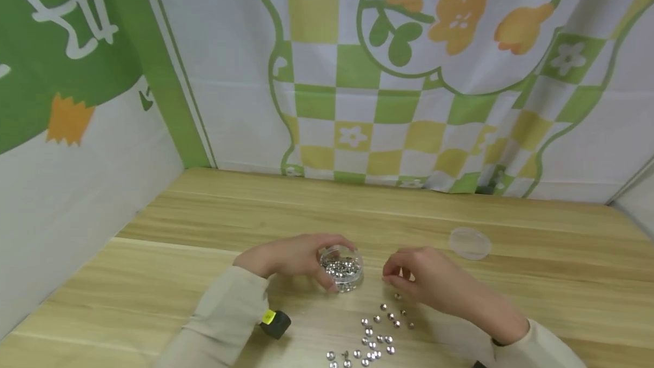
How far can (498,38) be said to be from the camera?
1.252 ft

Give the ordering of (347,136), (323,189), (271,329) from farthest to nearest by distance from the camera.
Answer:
(323,189)
(347,136)
(271,329)

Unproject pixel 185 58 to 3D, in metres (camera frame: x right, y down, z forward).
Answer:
(-0.335, -0.332, 0.640)

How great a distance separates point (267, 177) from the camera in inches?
25.01

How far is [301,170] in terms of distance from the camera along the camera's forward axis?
62.1 centimetres

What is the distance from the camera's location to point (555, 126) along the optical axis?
45.7 centimetres

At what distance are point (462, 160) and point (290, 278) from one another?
0.420 metres

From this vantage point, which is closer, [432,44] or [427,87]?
[432,44]

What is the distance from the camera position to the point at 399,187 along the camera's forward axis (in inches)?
23.99

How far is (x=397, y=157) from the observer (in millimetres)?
561

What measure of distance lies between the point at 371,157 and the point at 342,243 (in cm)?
23.2

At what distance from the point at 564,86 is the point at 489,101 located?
0.406ft

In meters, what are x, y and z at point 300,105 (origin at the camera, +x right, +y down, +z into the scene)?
(-0.048, -0.159, 0.485)

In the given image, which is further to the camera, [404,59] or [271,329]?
[404,59]

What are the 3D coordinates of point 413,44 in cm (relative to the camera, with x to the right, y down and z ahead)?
(13.1, -23.6, 39.5)

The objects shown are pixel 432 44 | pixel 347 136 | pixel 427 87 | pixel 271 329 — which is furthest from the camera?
pixel 347 136

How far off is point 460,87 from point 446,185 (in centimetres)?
24.4

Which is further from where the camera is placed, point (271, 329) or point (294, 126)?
point (294, 126)

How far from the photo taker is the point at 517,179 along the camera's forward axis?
549 millimetres

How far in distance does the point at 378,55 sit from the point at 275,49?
0.165 metres

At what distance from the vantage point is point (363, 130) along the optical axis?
50.4cm

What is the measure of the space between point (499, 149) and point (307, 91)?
0.433 metres

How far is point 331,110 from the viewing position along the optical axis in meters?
0.482
